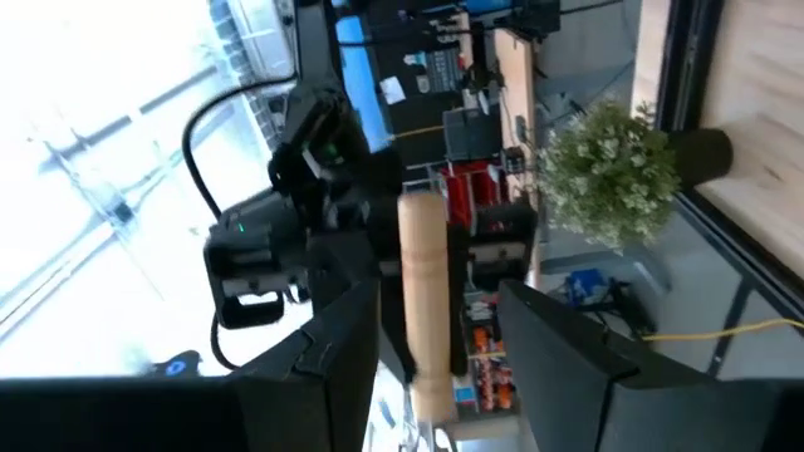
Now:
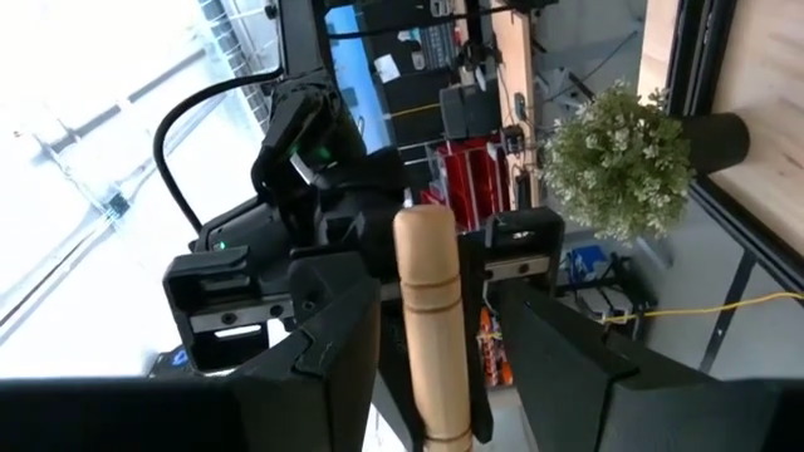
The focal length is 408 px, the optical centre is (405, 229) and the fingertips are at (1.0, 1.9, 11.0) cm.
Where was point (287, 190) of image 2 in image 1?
[298, 182]
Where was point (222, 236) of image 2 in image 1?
[241, 221]
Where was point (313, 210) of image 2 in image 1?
[322, 200]
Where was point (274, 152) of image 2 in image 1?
[289, 147]
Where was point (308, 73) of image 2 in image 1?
[320, 79]
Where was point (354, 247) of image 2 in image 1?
[361, 229]
